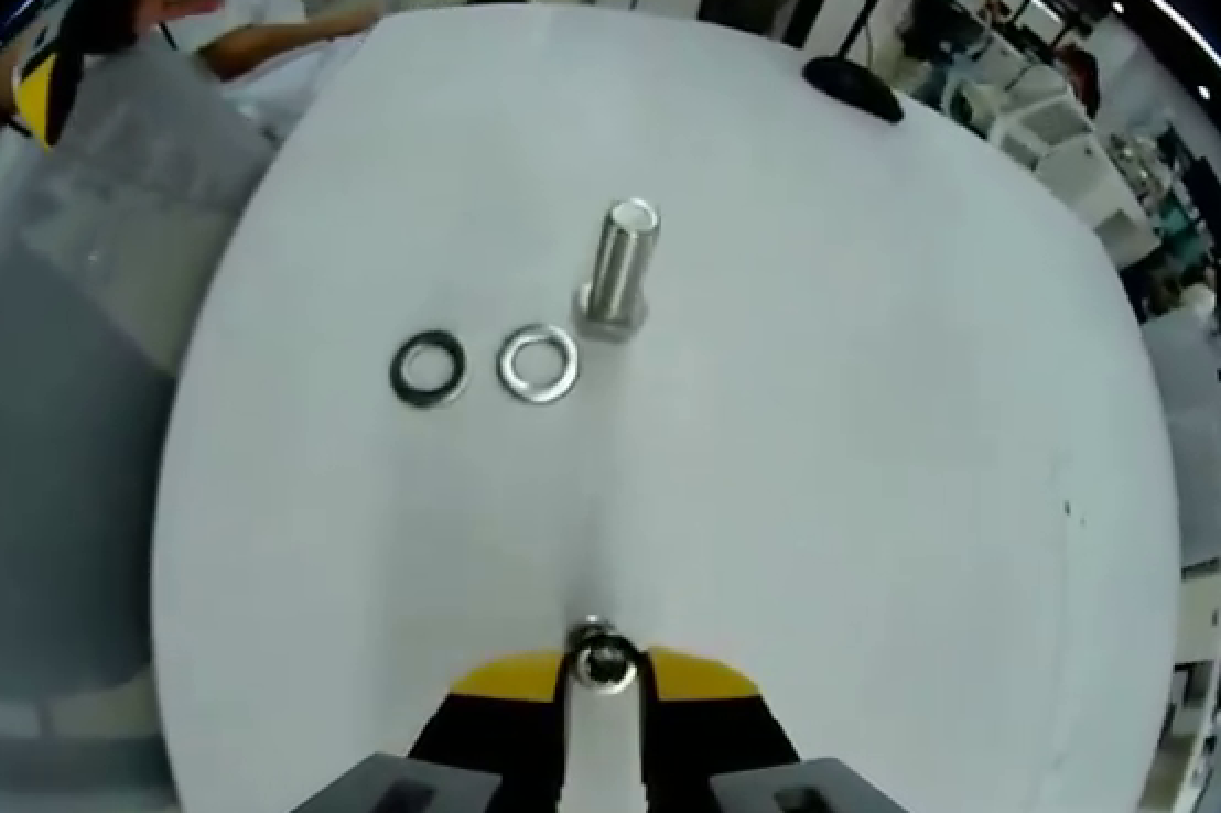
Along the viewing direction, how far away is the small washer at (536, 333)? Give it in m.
Around 0.196 metres.

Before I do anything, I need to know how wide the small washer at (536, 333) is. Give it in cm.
3.3 centimetres

